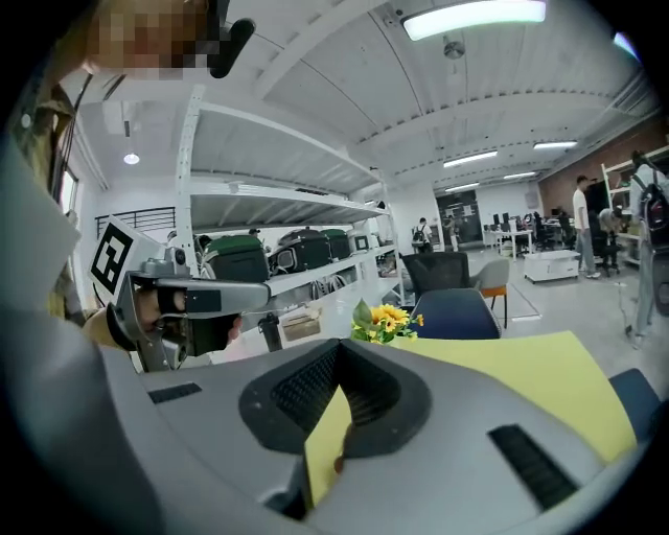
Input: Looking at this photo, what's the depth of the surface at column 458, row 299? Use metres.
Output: 0.64 meters.
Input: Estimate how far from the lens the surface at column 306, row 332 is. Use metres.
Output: 0.86 meters.
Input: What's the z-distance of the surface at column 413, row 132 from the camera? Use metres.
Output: 1.91 meters.
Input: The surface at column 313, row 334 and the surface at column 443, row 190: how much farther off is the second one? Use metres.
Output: 3.88 meters.
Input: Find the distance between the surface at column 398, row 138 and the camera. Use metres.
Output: 2.07 meters.
